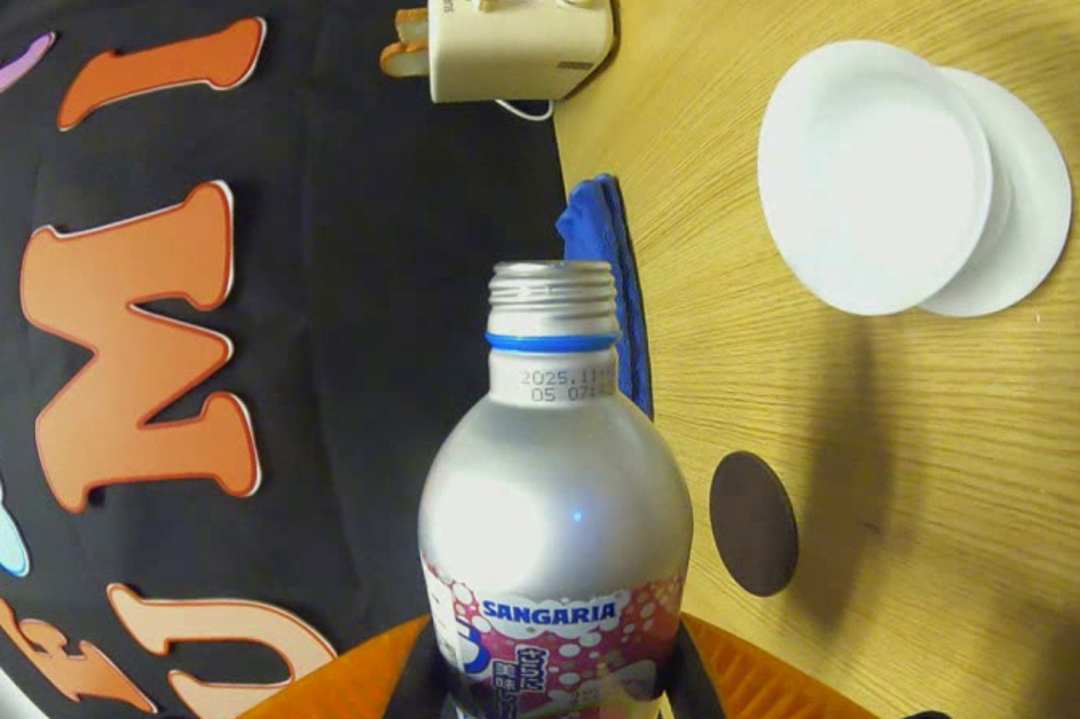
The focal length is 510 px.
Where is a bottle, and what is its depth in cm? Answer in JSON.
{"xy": [554, 524], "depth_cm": 8.8}
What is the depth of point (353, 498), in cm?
53.2
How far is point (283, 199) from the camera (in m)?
0.48
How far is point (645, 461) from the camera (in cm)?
9.8
